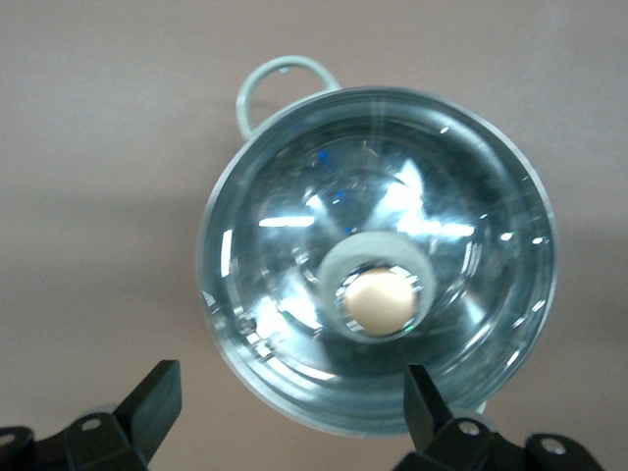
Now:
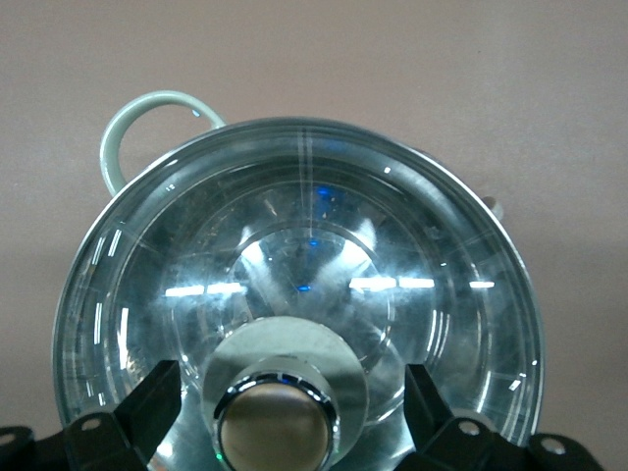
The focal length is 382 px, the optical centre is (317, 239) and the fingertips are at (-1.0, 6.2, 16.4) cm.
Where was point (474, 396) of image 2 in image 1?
[490, 321]
